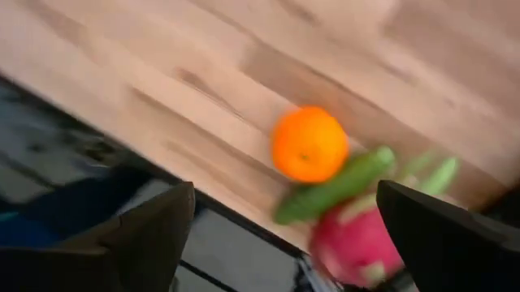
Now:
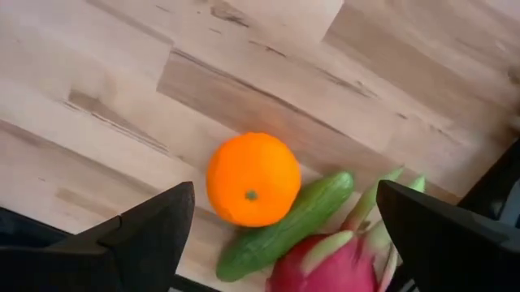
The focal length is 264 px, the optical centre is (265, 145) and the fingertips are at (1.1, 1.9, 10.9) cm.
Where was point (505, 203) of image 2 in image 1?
out of view
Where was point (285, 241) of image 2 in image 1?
[330, 198]
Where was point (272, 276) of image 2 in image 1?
[317, 226]
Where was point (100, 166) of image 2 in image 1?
[197, 127]
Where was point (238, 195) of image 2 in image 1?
[294, 155]
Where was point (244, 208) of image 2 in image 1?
[298, 167]
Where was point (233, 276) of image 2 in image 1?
[284, 221]
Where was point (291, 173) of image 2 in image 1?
[338, 143]
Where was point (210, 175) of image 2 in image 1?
[274, 138]
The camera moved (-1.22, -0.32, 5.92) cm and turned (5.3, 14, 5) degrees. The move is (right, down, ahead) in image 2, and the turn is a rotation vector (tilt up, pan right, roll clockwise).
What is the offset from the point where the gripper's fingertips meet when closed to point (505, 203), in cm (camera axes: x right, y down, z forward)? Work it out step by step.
Match in image 1: out of view, so can't triangulate
Depth by eye ≈ 23.1 cm
Right of the camera ≈ 21.3 cm
Down from the camera ≈ 5.1 cm
From the fingertips = (right, down, depth) - fingertips = (21.3, 5.1, 23.1) - (1.1, 1.9, 10.9) = (20.2, 3.2, 12.2) cm
Is that point where the fingertips would close? no
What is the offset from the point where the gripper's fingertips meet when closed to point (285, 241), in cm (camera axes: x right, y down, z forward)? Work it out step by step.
Match in image 1: (330, 198)
Lens distortion: small
With the camera's turn undone = (330, 198) rotated by (-5.3, -14, -5) degrees = (270, 219)
Disparity in y = 219 - 241 = -22 px
Pixels from centre = 219 - 145 = 74 px
Depth = (focal length × move down - pixels from centre × move ahead) / disparity = (264 × (-0.32) - 74 × 5.92) / (-22) = (-84.48 - 438.08) / (-22) = -522.56 / (-22) = 23.8 cm
Right of the camera = (x - centre x) × depth / focal length = (285 - 265) × 23.8 / 264 = 1.8 cm
Down from the camera = (y - centre y) × depth / focal length = (241 - 145) × 23.8 / 264 = 8.7 cm
From the fingertips = (right, down, depth) - fingertips = (1.8, 8.7, 23.8) - (1.1, 1.9, 10.9) = (0.7, 6.8, 12.9) cm
Is that point where the fingertips would close? no
